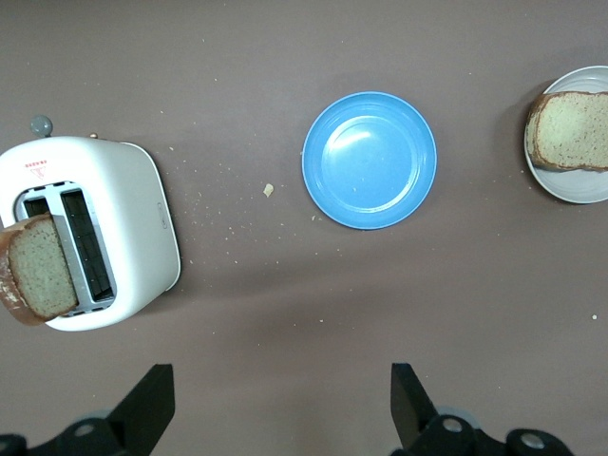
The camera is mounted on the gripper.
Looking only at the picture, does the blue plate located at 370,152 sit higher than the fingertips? yes
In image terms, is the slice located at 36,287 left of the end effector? yes
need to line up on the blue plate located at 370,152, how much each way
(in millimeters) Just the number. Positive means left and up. -105, 147
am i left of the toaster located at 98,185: no
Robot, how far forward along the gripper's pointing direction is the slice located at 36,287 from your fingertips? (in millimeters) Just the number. 202
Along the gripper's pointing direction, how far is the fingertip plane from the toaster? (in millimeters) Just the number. 246
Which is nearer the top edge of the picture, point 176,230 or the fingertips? point 176,230
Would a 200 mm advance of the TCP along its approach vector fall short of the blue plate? yes
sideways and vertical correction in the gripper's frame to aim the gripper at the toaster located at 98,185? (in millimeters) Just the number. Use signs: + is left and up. 219, 92
